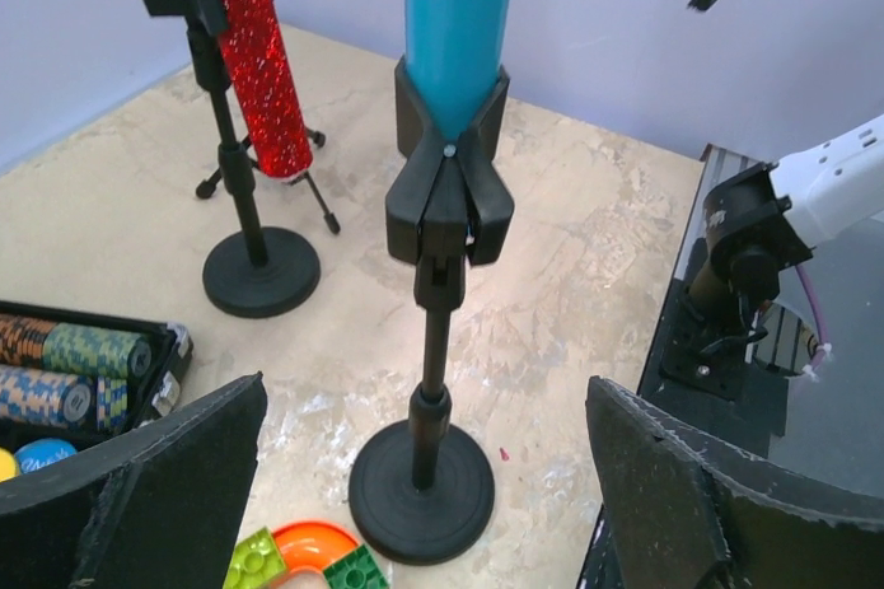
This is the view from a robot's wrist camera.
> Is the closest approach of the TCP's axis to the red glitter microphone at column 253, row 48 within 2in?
No
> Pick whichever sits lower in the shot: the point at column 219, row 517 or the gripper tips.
In the shot, the point at column 219, row 517 appears lower than the gripper tips.
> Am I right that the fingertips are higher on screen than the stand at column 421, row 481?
Yes.
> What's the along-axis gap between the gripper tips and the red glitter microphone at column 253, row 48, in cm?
About 25.4cm along the axis.
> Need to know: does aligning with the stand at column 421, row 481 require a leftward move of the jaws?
Yes
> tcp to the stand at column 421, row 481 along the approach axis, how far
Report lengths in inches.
Looks like 3.1in.
